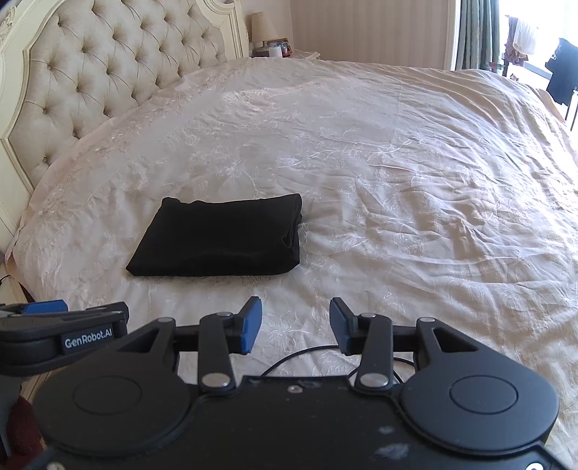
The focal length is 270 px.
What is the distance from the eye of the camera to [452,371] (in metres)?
0.05

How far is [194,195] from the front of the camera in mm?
575

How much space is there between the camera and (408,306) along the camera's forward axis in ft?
1.18

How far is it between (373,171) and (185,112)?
69.0cm

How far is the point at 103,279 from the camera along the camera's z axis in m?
0.41

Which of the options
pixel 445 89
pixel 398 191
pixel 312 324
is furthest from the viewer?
pixel 445 89

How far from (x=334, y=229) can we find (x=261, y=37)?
191.2 cm

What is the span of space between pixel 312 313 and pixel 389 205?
0.27 metres

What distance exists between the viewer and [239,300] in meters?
0.39

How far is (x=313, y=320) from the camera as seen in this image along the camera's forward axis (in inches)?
14.22

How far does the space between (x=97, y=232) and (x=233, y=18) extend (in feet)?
5.47

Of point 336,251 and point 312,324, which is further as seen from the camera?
point 336,251

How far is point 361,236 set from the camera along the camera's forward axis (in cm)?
46.0

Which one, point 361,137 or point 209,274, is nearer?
point 209,274

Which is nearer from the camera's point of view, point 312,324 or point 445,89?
point 312,324

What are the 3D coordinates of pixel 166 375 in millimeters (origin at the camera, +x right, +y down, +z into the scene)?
(-32, 33, 54)

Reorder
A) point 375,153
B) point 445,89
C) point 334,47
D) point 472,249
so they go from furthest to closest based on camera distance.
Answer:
1. point 334,47
2. point 445,89
3. point 375,153
4. point 472,249

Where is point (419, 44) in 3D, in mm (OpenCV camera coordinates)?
(1002, -1580, 1615)

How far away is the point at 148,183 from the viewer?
61.5cm

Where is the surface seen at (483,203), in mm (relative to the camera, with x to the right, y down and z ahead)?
(406, -75, 483)

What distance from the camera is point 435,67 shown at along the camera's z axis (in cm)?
168.0

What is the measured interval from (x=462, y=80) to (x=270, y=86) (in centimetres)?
92.6
